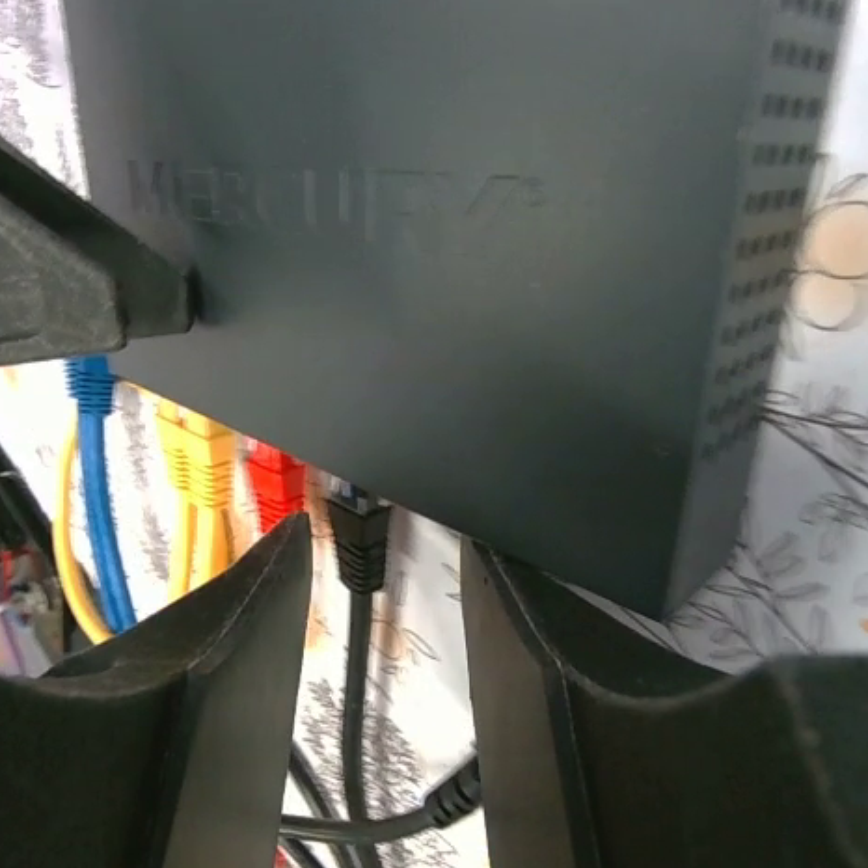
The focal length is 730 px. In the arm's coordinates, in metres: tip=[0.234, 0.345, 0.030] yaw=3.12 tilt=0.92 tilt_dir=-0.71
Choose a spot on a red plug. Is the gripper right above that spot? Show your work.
Red plug: pixel (276, 475)
Going straight down, the gripper lands at: (435, 508)
Gap right in the picture ≈ -0.036 m
Gap up in the picture ≈ 0.001 m
Picture right, in the arm's axes = (cos(yaw), sin(yaw)) = (cos(3.12), sin(3.12)) = (-1.000, 0.022)
Picture up, in the arm's axes = (-sin(yaw), cos(yaw)) = (-0.022, -1.000)
Move = gap right × picture right + gap up × picture up = -0.036 × (-1.000, 0.022) + 0.001 × (-0.022, -1.000) = (0.036, -0.002) m
New position = tip + move = (0.234, 0.345) + (0.036, -0.002) = (0.270, 0.343) m
Length of the move = √(0.036² + (-0.002)²) = 0.036 m
Lined up (within 0.02 m)? 0.036 ≥ 0.02, so no
